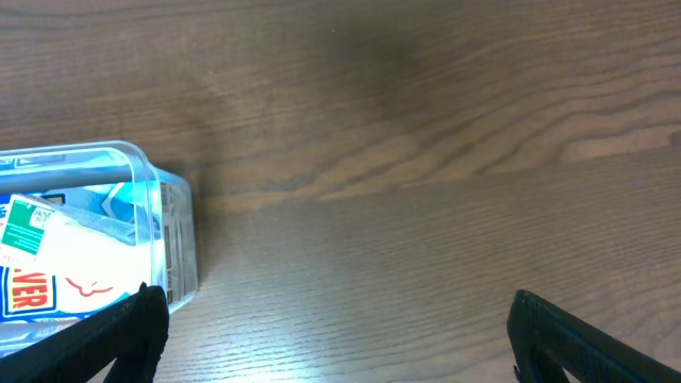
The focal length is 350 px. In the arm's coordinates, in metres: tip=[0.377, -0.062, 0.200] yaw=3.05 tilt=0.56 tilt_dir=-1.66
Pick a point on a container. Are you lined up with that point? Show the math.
Container: pixel (98, 177)
Going straight down, the gripper lands at: (339, 260)
Offset right in the picture ≈ -0.190 m
Offset up in the picture ≈ 0.066 m
Picture right, in the arm's axes = (cos(yaw), sin(yaw)) = (cos(3.05), sin(3.05)) = (-0.996, 0.091)
Picture up, in the arm's axes = (-sin(yaw), cos(yaw)) = (-0.091, -0.996)
Move = offset right × picture right + offset up × picture up = -0.190 × (-0.996, 0.091) + 0.066 × (-0.091, -0.996) = (0.183, -0.083) m
Goal = tip + move = (0.377, -0.062) + (0.183, -0.083) = (0.560, -0.145) m
Distance to move = √(0.183² + (-0.083)²) = 0.201 m
Lined up (within 0.02 m)? 0.201 ≥ 0.02, so no
